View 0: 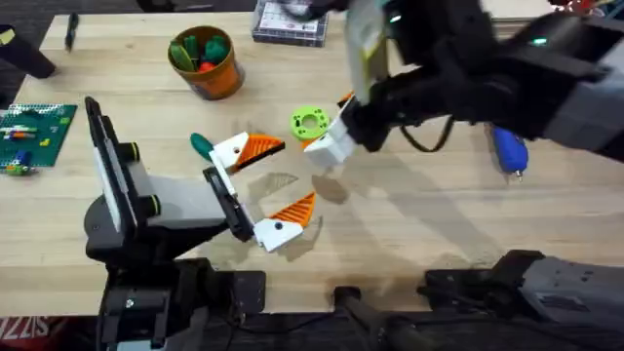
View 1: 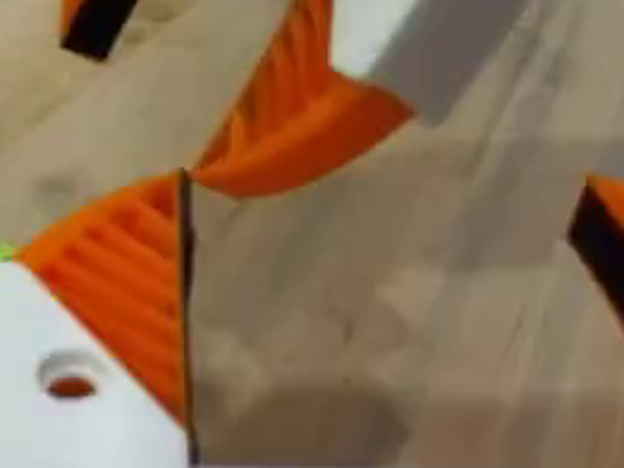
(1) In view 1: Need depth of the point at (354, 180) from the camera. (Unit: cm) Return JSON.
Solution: {"estimate_cm": 47.6}
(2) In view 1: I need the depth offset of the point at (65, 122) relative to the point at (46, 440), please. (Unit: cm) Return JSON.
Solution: {"estimate_cm": 37.2}
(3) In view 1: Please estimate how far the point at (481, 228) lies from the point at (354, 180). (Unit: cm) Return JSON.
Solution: {"estimate_cm": 6.9}
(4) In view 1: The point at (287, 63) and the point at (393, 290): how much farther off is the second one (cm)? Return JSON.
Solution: {"estimate_cm": 19.1}
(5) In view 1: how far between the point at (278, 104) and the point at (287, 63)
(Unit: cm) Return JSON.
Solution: {"estimate_cm": 1.1}
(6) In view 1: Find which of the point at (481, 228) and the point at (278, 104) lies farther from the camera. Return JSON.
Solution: {"estimate": "point at (481, 228)"}
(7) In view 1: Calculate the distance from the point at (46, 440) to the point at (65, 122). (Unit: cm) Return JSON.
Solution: {"estimate_cm": 39.8}
